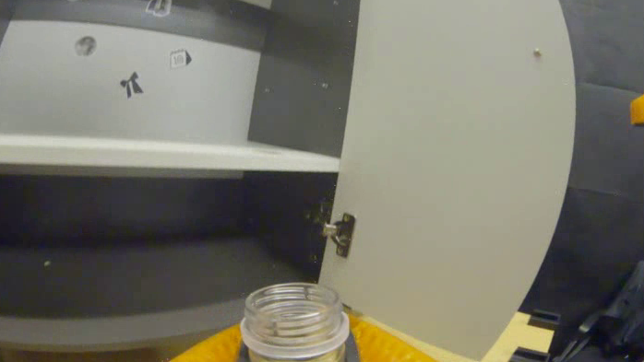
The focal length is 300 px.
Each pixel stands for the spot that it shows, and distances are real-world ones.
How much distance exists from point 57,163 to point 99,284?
0.717 ft

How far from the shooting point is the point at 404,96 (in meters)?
0.304

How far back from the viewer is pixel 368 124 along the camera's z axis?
343 mm

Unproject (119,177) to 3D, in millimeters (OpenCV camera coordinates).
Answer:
(-331, -4, 402)

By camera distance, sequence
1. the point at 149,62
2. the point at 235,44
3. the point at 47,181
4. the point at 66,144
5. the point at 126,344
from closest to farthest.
the point at 66,144 < the point at 126,344 < the point at 47,181 < the point at 149,62 < the point at 235,44

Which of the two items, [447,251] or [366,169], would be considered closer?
[447,251]

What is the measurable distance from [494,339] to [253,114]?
0.563 meters

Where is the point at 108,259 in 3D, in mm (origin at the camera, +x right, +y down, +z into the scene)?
(-306, 135, 334)

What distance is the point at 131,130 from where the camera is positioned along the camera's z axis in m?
0.413

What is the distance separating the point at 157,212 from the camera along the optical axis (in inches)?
18.05

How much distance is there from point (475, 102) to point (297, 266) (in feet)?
1.143

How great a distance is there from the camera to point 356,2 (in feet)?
1.144

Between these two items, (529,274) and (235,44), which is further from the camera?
(235,44)

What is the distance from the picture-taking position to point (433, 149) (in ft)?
0.929

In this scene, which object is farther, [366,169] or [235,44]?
[235,44]

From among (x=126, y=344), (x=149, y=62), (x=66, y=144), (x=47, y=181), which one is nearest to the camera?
(x=66, y=144)

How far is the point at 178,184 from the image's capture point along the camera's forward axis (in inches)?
18.81

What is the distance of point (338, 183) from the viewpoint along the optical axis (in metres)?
0.376

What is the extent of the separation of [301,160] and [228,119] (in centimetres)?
28.5

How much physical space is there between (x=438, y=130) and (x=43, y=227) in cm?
59.1

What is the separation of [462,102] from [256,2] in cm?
49.2

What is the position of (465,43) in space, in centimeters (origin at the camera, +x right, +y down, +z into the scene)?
(15.1, -15.5, 24.5)

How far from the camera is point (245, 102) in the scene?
549mm
